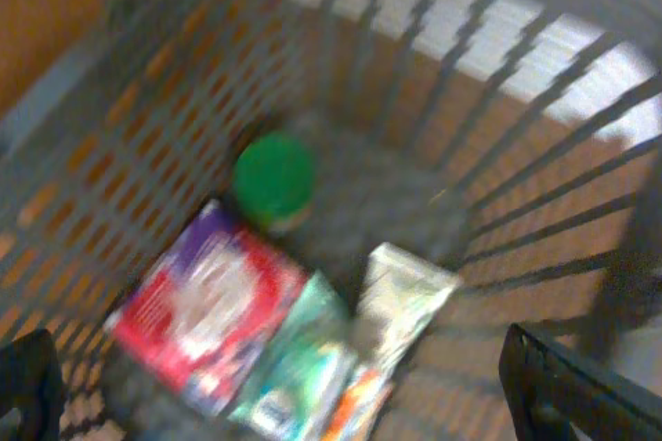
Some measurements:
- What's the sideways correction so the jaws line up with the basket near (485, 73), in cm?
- 14.6 cm to the right
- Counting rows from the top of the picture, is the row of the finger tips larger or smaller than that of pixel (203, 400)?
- smaller
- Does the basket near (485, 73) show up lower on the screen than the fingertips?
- no
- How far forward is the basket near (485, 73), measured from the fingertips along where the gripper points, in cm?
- 25.7 cm
